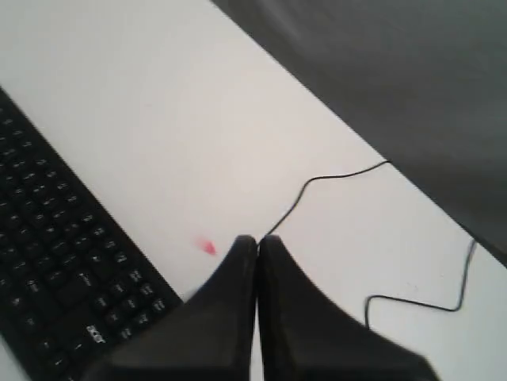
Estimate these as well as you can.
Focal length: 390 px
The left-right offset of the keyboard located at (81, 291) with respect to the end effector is seventeen centimetres to the left.
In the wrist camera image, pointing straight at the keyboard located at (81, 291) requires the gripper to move down.
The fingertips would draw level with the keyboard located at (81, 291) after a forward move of twenty-two centimetres.
